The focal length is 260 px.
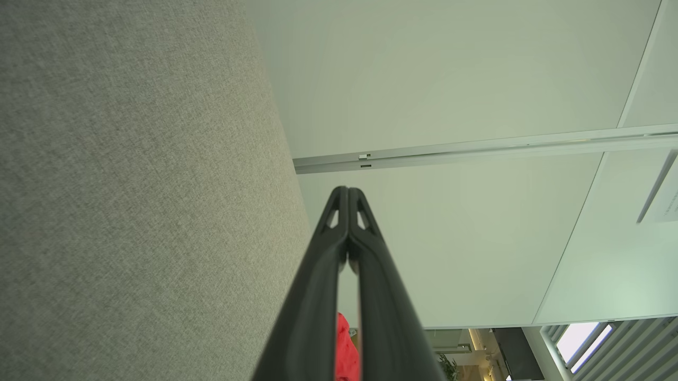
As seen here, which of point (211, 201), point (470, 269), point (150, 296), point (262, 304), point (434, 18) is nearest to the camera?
point (150, 296)

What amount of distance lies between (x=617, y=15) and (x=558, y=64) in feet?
0.50

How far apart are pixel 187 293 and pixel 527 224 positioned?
977mm

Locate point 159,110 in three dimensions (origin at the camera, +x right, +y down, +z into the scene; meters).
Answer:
(-0.121, -0.048, 0.173)

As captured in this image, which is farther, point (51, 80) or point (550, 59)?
point (550, 59)

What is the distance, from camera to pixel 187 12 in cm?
20.3

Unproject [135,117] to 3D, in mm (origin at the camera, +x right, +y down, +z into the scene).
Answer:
(-125, -39, 156)

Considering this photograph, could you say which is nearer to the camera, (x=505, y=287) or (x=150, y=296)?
(x=150, y=296)

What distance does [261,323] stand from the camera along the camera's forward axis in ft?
0.94

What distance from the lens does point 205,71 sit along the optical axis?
0.725ft

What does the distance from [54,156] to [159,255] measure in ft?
0.27

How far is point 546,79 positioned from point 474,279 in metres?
0.73

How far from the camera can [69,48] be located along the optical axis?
12.1 centimetres

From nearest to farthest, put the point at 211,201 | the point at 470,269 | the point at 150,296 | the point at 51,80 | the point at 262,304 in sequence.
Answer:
the point at 51,80 → the point at 150,296 → the point at 211,201 → the point at 262,304 → the point at 470,269

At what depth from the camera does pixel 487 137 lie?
28.06 inches

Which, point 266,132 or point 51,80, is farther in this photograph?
point 266,132

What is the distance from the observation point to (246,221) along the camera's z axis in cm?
26.9

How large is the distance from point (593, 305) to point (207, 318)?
1.45 metres

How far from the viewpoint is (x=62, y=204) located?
0.389ft

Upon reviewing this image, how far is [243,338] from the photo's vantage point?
9.91 inches

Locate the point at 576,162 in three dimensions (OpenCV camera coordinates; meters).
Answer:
(0.681, -0.054, 0.721)

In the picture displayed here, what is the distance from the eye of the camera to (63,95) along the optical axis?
119 mm

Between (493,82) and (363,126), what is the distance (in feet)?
1.13
